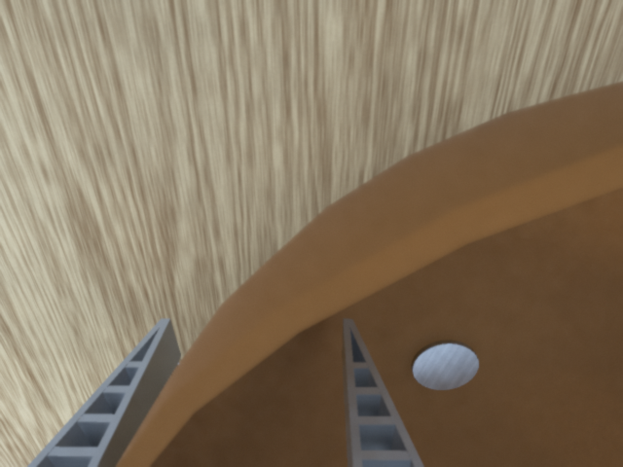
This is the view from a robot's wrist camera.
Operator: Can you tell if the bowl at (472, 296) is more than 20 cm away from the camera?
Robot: Nope
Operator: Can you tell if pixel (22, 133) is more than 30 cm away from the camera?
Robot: Nope
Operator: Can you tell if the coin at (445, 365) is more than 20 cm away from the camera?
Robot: Nope
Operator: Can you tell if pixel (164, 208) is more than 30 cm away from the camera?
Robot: Nope
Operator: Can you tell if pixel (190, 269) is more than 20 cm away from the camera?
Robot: Nope
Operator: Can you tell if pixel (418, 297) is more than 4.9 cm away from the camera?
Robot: Yep
